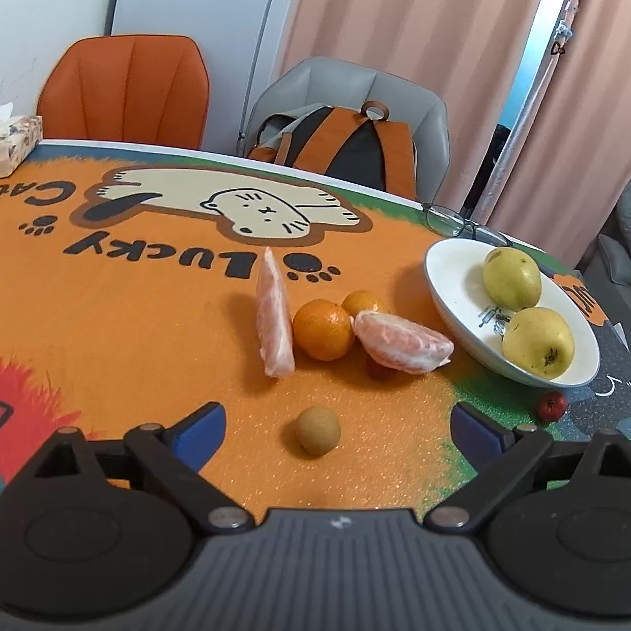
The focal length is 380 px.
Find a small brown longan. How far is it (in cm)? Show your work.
Position in the image: (316, 426)
Endpoints: (297, 437), (339, 423)
Size in pixels = sqrt((339 - 297)^2 + (437 - 423)^2) = 44 px
Real size ≈ 2.5 cm
Depth = focal length * real size / size in pixels = 380 * 2.5 / 44 = 21.6 cm
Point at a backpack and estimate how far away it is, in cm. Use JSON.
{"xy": [341, 143], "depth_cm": 72.3}
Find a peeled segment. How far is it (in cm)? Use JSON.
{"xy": [398, 343], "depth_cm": 23.6}
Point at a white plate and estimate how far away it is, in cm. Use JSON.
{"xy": [454, 262], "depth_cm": 38.2}
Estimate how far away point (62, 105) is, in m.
0.649
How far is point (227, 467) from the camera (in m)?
0.190
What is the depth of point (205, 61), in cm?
84.3
